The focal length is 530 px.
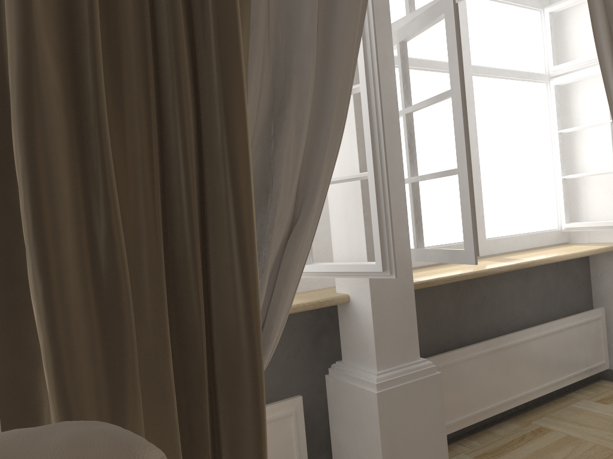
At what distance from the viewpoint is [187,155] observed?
1.02 metres

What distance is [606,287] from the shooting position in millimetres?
3070

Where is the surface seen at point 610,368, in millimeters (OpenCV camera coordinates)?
(1767, 809, 3087)

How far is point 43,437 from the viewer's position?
509 millimetres

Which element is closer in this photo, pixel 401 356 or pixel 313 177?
pixel 313 177

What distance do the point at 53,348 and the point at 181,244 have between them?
12.2 inches

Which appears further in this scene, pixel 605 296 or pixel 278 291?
pixel 605 296

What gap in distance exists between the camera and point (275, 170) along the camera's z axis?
1.20 m

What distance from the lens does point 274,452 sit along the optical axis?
1867mm

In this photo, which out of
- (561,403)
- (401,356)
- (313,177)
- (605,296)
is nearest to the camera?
(313,177)

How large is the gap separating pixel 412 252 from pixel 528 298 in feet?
3.51

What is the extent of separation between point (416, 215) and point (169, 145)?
4.17 ft

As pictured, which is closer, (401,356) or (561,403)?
(401,356)

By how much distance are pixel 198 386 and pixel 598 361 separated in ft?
8.80

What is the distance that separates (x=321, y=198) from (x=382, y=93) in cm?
74

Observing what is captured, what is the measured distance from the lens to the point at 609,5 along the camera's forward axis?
2.02 meters

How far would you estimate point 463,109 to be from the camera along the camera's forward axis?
177 centimetres

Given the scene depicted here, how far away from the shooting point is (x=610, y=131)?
2.87m

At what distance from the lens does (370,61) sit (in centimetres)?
160

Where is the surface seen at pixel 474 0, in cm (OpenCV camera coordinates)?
(92, -126, 290)

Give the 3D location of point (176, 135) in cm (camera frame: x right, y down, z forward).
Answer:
(-25, -18, 102)

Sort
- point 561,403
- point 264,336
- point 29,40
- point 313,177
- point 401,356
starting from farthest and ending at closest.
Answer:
point 561,403, point 401,356, point 313,177, point 264,336, point 29,40

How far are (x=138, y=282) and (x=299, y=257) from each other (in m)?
0.38
